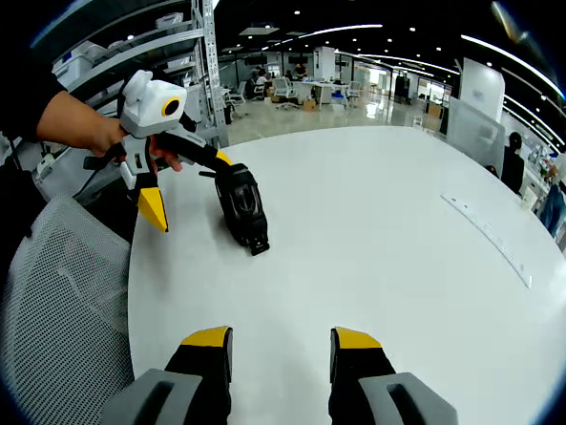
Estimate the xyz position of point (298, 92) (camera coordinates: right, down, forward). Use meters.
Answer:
(0.360, -2.883, 4.200)

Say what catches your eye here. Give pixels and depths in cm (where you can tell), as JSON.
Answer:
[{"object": "mesh chair", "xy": [61, 301]}, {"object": "tape measure", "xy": [241, 206], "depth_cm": 23.9}]

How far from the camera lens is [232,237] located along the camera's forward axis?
0.851 feet

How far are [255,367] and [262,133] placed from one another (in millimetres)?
3149

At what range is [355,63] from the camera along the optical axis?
4104 mm

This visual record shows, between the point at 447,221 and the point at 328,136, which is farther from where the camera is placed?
the point at 328,136

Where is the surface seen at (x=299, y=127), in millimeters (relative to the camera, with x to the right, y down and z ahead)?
(263, -1396, 3098)

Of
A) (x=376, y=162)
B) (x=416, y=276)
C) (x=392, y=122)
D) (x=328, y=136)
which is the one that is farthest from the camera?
(x=392, y=122)

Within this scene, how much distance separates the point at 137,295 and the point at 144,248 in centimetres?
8.2

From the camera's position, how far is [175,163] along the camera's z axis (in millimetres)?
264

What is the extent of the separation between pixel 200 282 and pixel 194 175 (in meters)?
0.29

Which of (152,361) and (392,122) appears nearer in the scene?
(152,361)

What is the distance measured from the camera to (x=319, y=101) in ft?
13.57

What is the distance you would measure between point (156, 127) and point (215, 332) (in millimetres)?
229

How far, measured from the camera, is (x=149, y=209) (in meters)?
0.18

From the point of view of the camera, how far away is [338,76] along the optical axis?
4516 millimetres

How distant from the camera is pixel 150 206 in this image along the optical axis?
7.24 inches

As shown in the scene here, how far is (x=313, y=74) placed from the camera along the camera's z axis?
470.9cm
